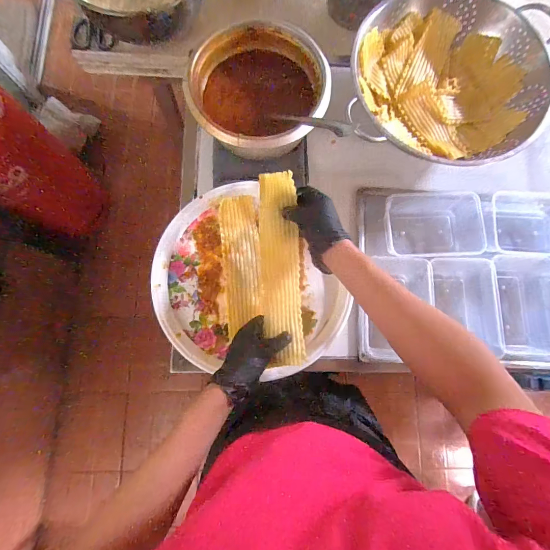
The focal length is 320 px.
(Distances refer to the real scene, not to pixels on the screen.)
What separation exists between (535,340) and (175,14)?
94.9 cm

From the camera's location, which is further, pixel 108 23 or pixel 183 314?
pixel 108 23

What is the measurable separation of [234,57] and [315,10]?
0.34m

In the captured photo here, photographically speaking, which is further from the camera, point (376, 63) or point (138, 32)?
point (138, 32)

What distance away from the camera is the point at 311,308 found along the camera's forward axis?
593 mm

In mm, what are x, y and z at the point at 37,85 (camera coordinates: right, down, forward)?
(-1086, -869, 1482)

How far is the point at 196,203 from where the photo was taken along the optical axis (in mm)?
604

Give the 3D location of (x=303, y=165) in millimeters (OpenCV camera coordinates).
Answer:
(54, -211, 623)

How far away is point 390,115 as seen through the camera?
60.8 centimetres

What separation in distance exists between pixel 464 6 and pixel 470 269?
0.49 metres

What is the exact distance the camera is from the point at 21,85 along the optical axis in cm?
130.7

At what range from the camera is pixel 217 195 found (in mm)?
609

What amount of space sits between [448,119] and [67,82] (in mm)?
1677

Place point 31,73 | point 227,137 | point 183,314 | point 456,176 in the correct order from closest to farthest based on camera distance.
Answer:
point 227,137
point 183,314
point 456,176
point 31,73

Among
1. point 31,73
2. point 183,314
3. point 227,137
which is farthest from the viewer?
point 31,73

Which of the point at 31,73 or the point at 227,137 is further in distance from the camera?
the point at 31,73

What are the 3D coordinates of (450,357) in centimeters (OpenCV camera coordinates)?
(20.1, 9.4, 37.1)

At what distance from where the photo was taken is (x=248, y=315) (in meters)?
0.58

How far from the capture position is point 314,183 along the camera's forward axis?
63.9 centimetres

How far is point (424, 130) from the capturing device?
1.952 ft

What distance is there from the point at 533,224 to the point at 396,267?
0.28 metres

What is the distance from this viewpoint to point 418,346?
0.40 metres

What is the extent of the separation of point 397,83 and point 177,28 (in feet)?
1.57
